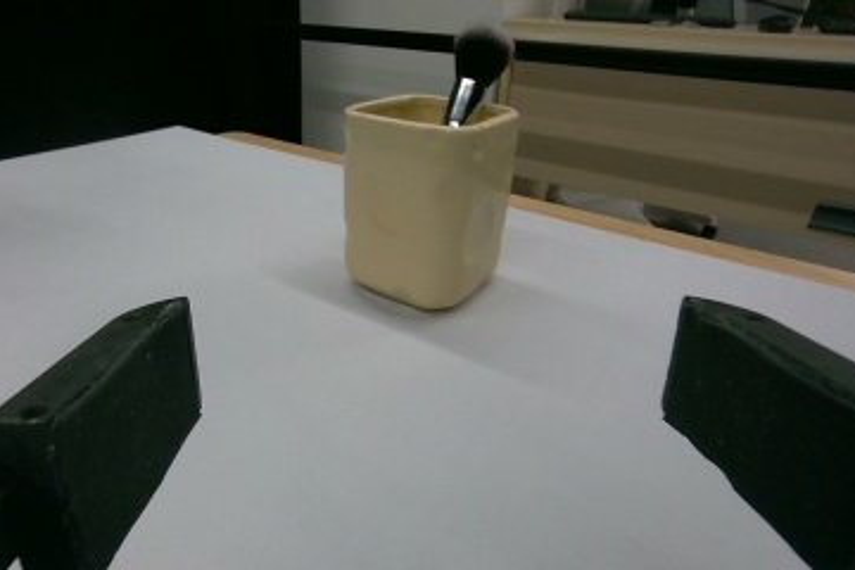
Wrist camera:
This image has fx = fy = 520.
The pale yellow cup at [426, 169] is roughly 9.6 cm across.
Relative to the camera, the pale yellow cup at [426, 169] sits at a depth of 26.3 cm.
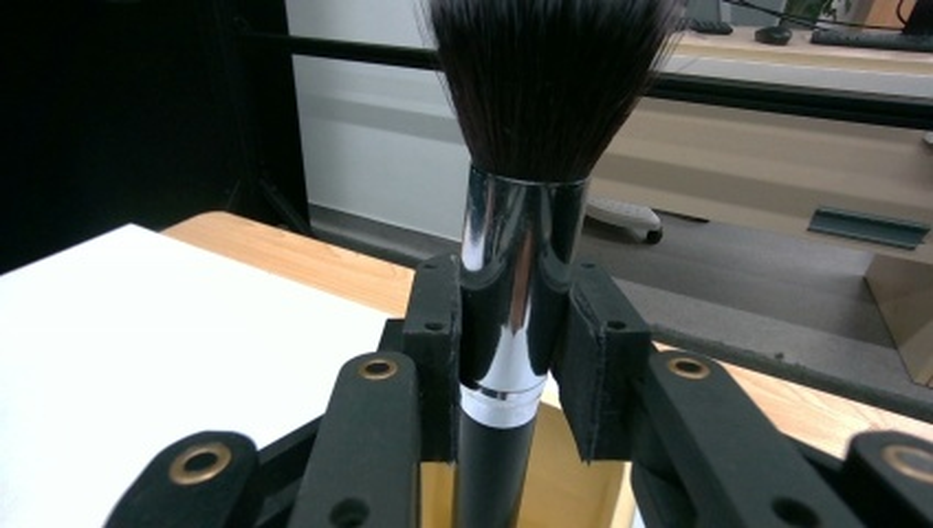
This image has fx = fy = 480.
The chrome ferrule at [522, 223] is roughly 1.8 cm across.
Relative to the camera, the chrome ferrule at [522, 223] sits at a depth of 7.6 cm.
